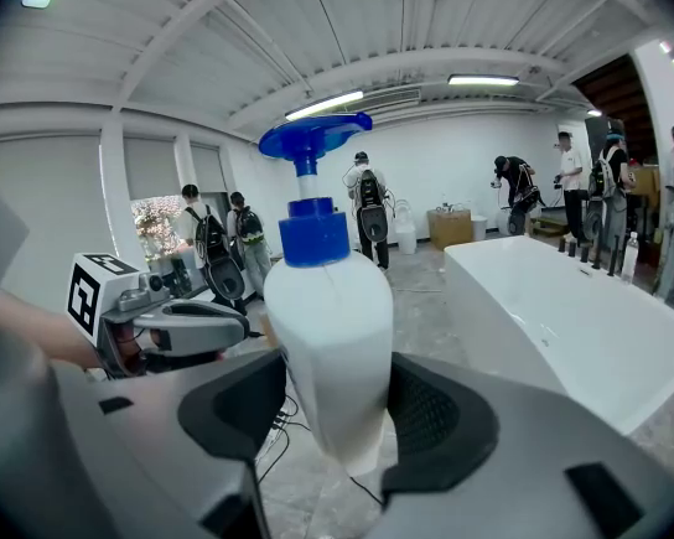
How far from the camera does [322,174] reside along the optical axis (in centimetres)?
377.1

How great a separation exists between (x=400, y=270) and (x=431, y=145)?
2.710 m

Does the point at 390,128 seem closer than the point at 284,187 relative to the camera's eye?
Yes

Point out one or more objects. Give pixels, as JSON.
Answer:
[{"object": "bottle", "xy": [322, 322]}]

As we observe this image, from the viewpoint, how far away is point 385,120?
2890 mm

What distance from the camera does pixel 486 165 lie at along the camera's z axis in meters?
2.931

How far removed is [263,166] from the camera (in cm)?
344.5

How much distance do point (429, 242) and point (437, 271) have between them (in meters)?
1.592

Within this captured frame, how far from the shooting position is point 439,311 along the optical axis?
1.577 metres

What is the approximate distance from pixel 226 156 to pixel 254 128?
2.437 ft

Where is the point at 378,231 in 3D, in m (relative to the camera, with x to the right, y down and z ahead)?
(0.535, -0.495, 2.353)

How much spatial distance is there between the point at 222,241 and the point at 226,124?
2174mm

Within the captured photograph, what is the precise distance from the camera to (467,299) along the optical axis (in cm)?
99.3

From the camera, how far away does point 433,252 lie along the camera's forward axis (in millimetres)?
3082

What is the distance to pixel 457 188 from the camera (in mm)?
3255

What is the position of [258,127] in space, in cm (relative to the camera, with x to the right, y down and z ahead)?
(-141.1, -252.1, 269.7)

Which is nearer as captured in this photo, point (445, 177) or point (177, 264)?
point (177, 264)
